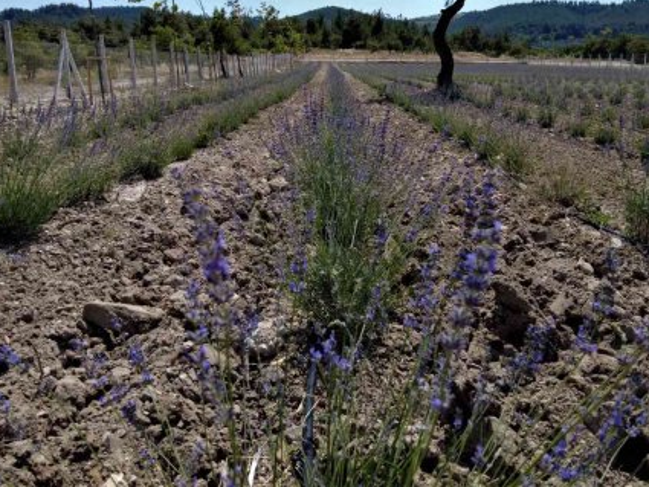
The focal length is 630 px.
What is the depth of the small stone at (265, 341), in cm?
275.6
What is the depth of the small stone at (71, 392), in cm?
237.1
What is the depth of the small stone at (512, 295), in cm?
311.7
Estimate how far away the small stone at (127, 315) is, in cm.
297.3
